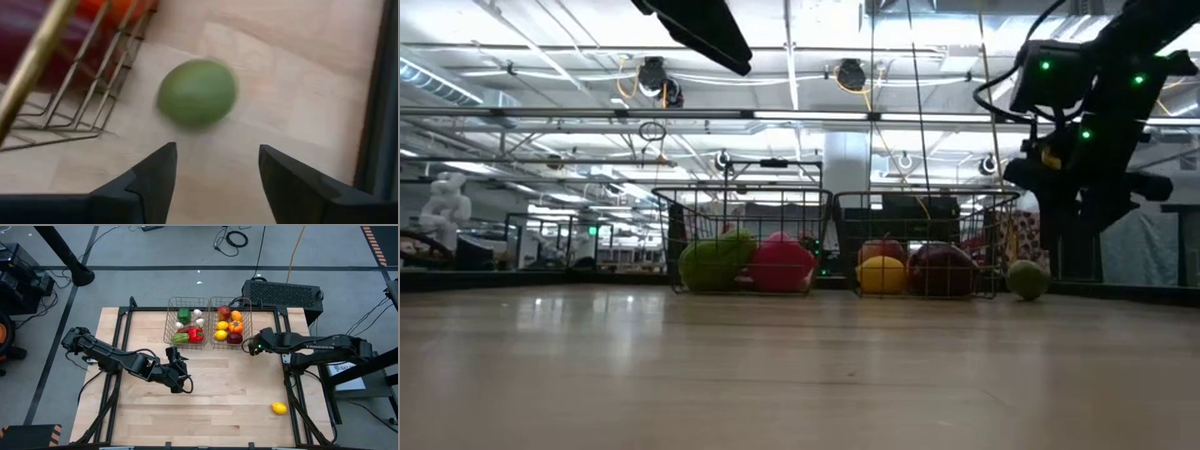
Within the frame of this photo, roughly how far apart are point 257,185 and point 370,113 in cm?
11.2

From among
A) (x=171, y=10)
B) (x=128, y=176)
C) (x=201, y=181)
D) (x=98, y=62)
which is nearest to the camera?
(x=128, y=176)

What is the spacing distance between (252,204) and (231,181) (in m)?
0.023

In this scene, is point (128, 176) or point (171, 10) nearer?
point (128, 176)

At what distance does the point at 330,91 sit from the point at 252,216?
0.402 feet

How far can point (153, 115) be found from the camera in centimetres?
17.4

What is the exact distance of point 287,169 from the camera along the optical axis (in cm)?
7.7

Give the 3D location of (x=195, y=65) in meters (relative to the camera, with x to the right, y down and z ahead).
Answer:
(-0.002, -0.033, 0.149)

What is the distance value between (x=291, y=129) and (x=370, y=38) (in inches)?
4.43

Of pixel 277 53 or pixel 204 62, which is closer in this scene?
pixel 204 62

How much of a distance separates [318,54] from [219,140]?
116 mm

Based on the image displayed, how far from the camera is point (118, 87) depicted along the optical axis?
0.178 metres

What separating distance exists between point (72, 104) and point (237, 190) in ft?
0.495

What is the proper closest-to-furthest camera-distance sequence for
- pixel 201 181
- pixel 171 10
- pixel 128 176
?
pixel 128 176, pixel 201 181, pixel 171 10

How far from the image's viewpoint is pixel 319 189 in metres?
0.062

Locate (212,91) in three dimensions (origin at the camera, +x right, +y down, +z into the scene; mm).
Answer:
(9, -13, 144)

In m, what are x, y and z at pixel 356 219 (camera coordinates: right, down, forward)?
(0.037, 0.025, 0.048)

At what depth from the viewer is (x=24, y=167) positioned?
166mm

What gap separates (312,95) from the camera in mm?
179

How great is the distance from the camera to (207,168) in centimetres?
16.7

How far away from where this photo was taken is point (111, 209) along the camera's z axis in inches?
1.61

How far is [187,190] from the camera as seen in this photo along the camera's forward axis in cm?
16.4
